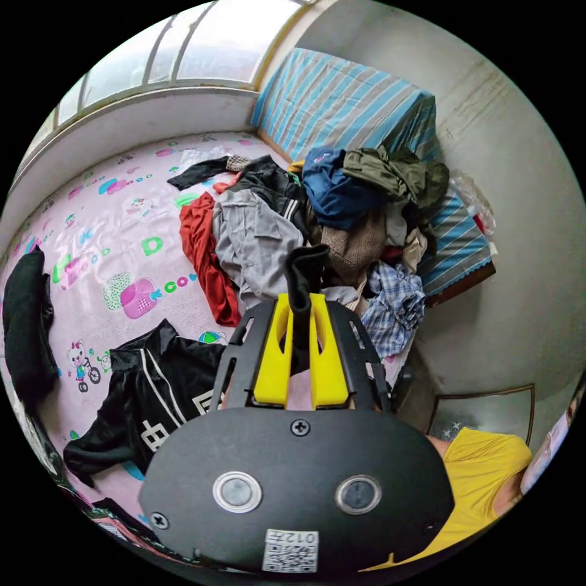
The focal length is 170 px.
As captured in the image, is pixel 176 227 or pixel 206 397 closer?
pixel 206 397

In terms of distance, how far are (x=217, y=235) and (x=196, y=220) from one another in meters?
0.10

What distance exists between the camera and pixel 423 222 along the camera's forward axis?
2.281ft

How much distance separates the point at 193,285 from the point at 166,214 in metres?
0.41

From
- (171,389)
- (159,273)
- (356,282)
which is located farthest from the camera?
(356,282)

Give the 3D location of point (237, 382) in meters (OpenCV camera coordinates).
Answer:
(-0.025, 0.036, 0.066)

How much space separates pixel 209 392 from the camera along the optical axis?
0.42 metres

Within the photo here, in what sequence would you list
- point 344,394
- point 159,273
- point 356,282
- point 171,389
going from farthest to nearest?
point 356,282 → point 159,273 → point 171,389 → point 344,394

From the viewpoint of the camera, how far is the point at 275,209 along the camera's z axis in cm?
59.5

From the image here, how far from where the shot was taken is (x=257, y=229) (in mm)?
534

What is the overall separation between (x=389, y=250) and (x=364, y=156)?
1.455ft

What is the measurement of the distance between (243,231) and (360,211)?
0.44 meters

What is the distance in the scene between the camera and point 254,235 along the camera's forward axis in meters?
0.53

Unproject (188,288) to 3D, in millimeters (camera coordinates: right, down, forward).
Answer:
(-374, -33, 532)

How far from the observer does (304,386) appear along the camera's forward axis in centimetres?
55.9

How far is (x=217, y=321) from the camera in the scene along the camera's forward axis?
523mm

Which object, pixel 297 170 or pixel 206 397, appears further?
pixel 297 170

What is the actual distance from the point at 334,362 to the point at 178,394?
52.7 centimetres

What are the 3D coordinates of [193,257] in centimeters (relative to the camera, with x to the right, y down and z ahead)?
(-34.0, -13.3, 50.8)

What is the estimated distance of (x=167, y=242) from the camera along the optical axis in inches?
21.88

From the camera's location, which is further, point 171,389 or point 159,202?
point 159,202

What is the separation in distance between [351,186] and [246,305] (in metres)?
0.56

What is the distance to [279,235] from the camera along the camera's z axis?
1.848ft
